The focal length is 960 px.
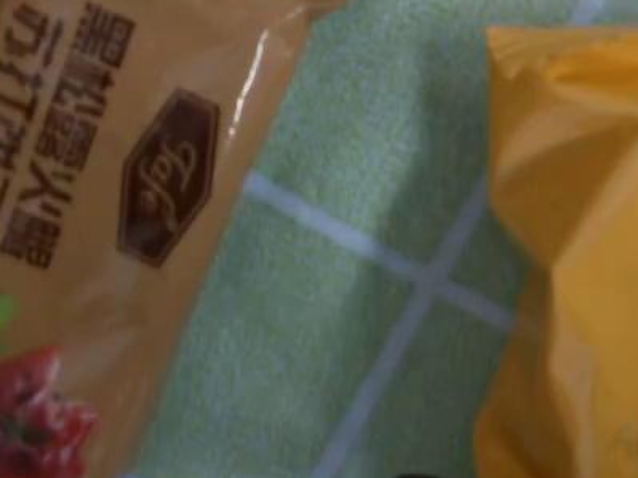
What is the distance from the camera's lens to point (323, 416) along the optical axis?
0.144 metres

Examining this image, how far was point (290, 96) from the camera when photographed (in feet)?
0.455

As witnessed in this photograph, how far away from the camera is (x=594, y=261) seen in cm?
11.6

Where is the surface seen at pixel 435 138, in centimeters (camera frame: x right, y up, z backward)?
(1.6, 1.4, -13.8)

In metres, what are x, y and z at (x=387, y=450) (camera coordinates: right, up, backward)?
(0.010, -0.032, -0.144)

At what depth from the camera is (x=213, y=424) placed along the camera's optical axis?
14.5cm

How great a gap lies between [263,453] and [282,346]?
0.017 m

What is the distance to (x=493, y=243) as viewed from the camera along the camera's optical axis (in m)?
0.139

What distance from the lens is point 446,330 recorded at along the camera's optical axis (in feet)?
0.462

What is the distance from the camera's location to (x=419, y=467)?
14.3 cm

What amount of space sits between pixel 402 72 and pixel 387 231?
0.022m

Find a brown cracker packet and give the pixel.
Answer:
[15,280]

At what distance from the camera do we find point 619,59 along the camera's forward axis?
0.388ft

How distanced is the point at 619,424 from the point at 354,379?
0.041 m

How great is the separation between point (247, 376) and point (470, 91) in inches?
2.07
